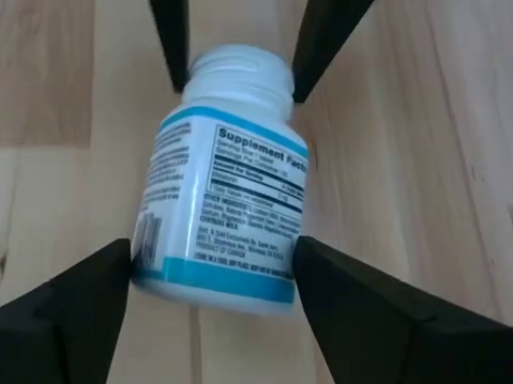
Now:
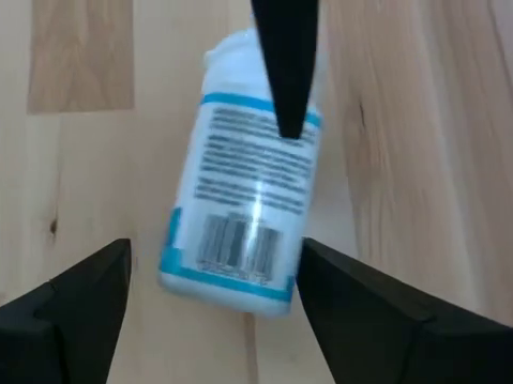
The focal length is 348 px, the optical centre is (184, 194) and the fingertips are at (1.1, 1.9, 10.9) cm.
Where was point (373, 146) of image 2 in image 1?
[326, 185]
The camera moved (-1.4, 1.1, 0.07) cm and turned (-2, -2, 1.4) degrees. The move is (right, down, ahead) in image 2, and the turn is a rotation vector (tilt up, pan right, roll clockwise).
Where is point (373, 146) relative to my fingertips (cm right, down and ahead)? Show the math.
In image 1: (326, 185)
Lens distortion: small
Without the rotation = (326, 185) rotated by (2, 2, -1.4) degrees = (340, 169)
Disparity in x = 340 - 373 = -33 px
Pixels from centre = 340 - 184 = 156 px
Depth = (focal length * move right - pixels from centre * move ahead) / disparity = (348 * (-1.4) - 156 * 0.07) / (-33) = (-487.2 - 10.92) / (-33) = -498.12 / (-33) = 15.1 cm
Right of the camera = (x - centre x) * depth / focal length = (373 - 184) * 15.1 / 348 = 8.2 cm
Down from the camera = (y - centre y) * depth / focal length = (146 - 194) * 15.1 / 348 = -2.1 cm
Offset = (right, down, depth) - fingertips = (8.2, -2.1, 15.1) - (1.1, 1.9, 10.9) = (7.1, -4.0, 4.2) cm
Is that point where the fingertips would close? no
